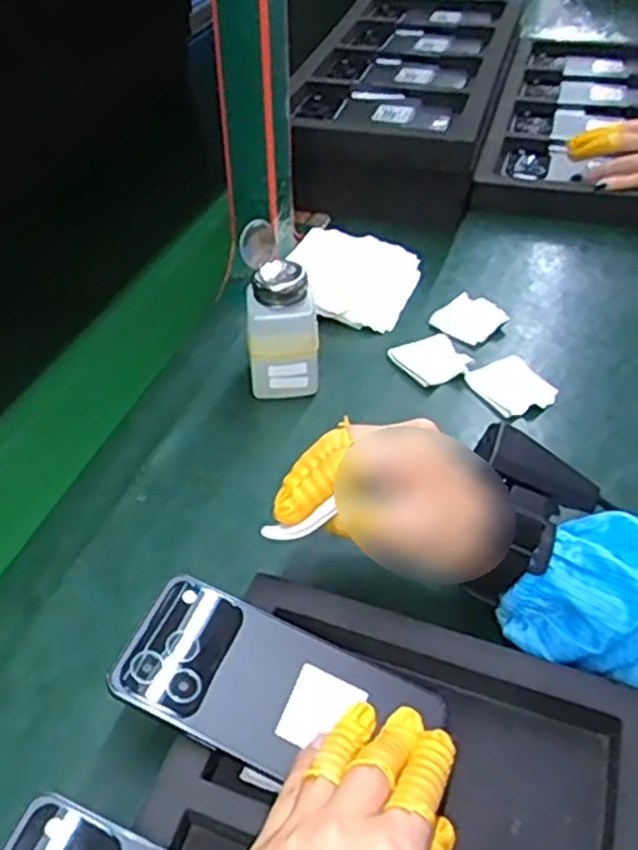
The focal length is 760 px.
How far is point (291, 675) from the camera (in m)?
0.38
